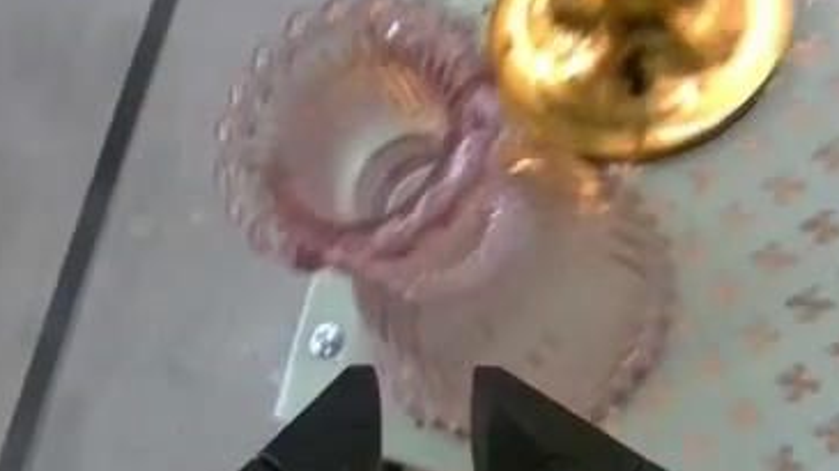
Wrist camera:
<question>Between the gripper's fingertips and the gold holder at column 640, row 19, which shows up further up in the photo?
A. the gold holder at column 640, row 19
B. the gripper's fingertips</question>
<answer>A.</answer>
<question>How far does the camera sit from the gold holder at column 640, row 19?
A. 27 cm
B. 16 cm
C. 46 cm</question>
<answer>B.</answer>
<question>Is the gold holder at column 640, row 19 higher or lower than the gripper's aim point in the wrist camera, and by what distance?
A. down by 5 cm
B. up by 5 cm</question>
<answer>B.</answer>
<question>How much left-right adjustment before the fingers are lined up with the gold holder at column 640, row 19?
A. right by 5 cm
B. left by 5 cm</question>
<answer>A.</answer>
